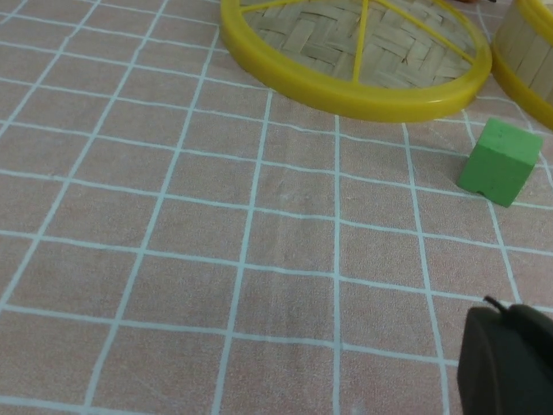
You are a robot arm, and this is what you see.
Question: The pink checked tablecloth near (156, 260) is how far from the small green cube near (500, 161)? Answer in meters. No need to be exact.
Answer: about 0.20 m

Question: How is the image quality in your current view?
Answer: The picture is slightly soft and grainy, with dim, fairly even lighting.

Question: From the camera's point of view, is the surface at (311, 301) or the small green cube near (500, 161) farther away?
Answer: the small green cube near (500, 161)

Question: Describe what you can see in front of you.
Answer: A brownish-pink surface with a pale blue grid holds a green block, a round woven piece with a yellow rim and part of another yellow-trimmed woven item, with a dark gripper part at the lower right.

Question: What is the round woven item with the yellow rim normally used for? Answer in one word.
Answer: Steaming

